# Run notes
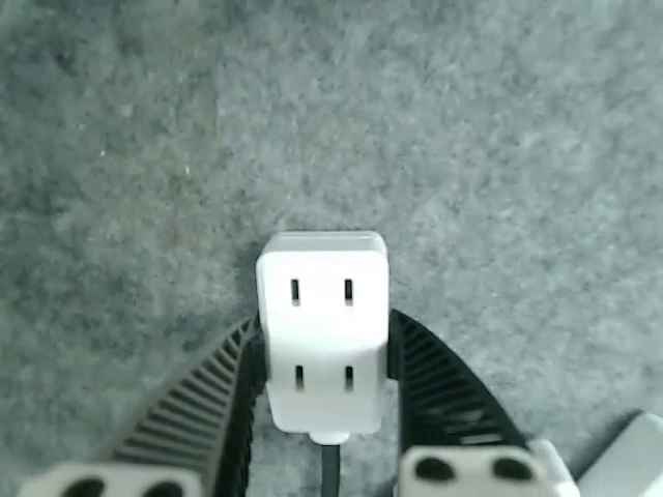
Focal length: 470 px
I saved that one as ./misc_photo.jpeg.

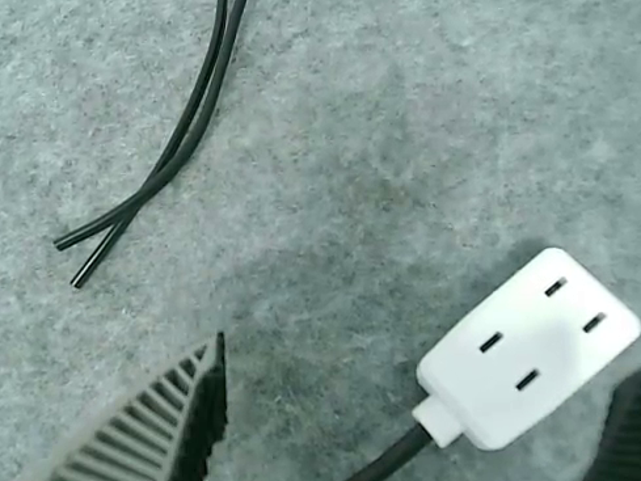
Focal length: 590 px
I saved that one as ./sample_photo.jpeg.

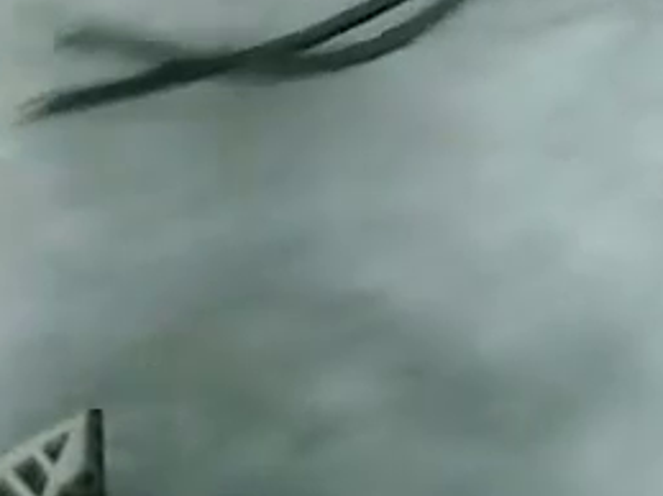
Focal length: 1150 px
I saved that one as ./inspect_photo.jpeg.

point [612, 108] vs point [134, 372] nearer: Point [134, 372].
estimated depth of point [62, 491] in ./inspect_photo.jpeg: 11 centimetres.
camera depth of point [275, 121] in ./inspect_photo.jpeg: 20 centimetres.
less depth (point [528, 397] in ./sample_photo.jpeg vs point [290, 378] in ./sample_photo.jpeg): Point [528, 397] in ./sample_photo.jpeg.
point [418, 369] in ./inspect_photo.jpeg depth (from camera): 20 centimetres.
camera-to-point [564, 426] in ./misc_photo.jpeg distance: 14 centimetres.
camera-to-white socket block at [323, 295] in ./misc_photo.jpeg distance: 11 centimetres.
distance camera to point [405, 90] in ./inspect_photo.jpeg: 21 centimetres.
